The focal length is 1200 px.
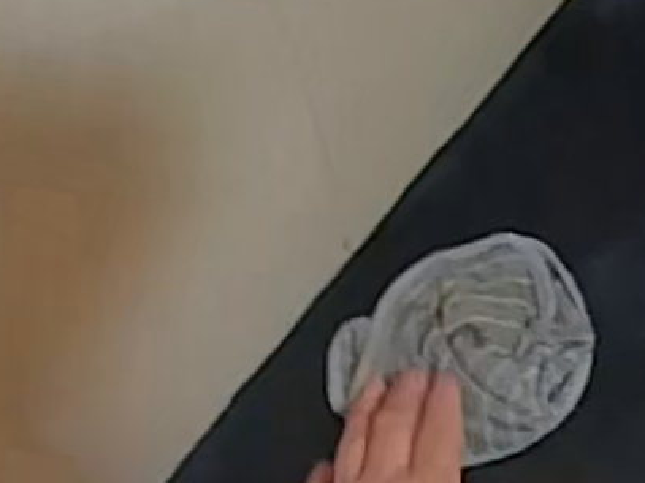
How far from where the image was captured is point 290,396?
0.60 m

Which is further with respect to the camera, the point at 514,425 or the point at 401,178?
the point at 401,178

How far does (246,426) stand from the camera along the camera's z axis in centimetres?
59.2

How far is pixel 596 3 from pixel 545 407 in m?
0.24

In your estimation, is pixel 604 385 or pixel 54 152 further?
pixel 604 385

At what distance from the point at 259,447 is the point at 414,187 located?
15.4cm

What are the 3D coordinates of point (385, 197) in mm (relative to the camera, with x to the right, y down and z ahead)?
(32, -22, 611)

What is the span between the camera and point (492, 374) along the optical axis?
0.55 m

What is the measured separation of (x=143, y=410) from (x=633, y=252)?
0.817 feet

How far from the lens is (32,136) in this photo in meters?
0.37

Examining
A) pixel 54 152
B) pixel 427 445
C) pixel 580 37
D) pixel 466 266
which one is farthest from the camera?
pixel 580 37

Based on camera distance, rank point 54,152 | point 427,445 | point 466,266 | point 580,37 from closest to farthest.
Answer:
point 54,152
point 427,445
point 466,266
point 580,37

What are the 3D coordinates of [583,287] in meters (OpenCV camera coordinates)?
(0.128, 0.022, 0.583)

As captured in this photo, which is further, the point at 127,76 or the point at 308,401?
the point at 308,401

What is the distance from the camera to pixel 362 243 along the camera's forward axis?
0.61 metres

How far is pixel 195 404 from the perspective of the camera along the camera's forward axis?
57.7 centimetres

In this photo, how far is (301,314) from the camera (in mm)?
598

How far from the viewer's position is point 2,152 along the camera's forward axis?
0.36 meters

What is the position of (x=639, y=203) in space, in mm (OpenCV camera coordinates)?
(161, -20, 603)

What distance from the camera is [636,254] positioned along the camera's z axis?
0.59 metres

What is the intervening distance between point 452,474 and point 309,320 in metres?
0.13

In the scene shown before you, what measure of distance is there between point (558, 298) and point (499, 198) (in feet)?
0.21

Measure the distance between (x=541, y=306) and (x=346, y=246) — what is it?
0.10 metres
